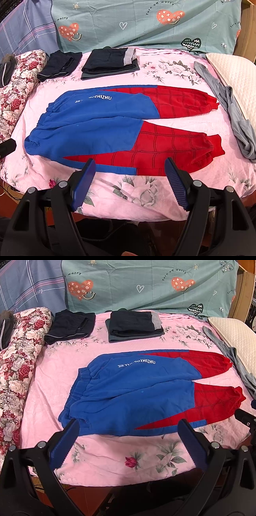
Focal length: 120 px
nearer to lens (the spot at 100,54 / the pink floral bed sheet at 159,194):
the pink floral bed sheet at 159,194
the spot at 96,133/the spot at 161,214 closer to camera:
the spot at 161,214
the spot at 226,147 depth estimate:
27 cm
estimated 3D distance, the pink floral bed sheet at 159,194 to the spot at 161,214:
5 cm
